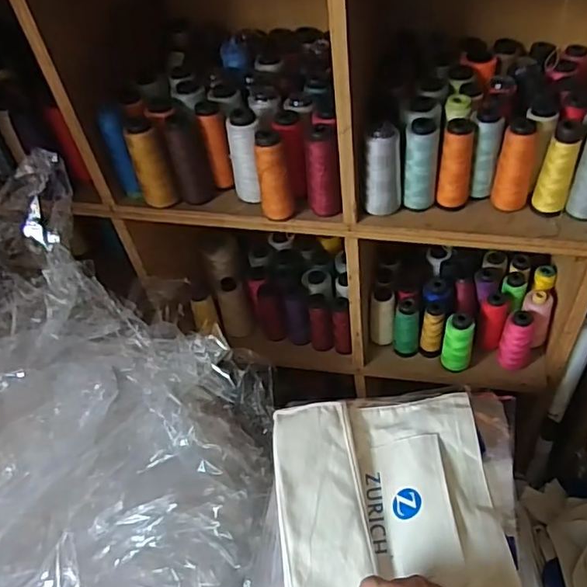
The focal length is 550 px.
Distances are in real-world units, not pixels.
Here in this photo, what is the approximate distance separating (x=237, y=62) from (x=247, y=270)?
0.339 metres

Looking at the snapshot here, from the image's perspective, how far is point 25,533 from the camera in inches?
25.47

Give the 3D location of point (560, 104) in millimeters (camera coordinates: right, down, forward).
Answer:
(355, -246, 729)

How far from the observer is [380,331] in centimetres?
97.0

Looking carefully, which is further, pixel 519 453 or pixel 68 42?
pixel 519 453

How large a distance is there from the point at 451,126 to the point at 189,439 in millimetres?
509

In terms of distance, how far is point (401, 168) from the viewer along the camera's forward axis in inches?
28.56

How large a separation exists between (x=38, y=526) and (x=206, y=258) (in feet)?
1.830

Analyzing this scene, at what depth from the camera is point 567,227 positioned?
2.330 ft

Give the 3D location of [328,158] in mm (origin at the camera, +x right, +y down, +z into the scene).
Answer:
(48, -160, 705)

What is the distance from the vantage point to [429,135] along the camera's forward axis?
69.3 cm

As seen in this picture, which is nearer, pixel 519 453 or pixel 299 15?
pixel 299 15

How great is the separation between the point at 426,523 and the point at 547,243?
384 millimetres

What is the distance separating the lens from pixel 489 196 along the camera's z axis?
0.747 meters

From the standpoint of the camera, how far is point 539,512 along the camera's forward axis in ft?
2.974

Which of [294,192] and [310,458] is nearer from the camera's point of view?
[310,458]

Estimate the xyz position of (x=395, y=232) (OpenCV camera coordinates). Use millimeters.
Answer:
(138, -78, 738)

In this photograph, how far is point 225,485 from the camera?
0.776 meters

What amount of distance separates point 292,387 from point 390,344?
381 millimetres

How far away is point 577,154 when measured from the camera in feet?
2.194

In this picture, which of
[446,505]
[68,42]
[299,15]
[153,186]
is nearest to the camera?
[446,505]

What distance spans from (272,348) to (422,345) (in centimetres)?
28.3

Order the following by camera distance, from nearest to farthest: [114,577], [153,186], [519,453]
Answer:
[114,577] → [153,186] → [519,453]
